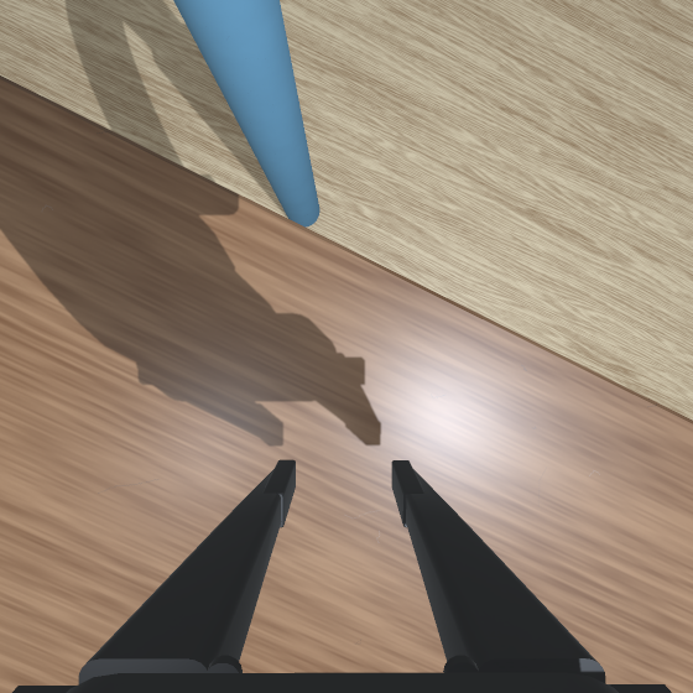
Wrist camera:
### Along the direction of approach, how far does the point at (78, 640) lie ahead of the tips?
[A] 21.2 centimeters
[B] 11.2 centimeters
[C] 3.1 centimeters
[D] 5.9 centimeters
C

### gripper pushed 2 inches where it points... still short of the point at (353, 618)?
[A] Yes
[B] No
B

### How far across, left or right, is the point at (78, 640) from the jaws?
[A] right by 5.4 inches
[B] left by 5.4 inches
B

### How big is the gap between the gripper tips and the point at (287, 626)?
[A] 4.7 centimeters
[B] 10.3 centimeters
B

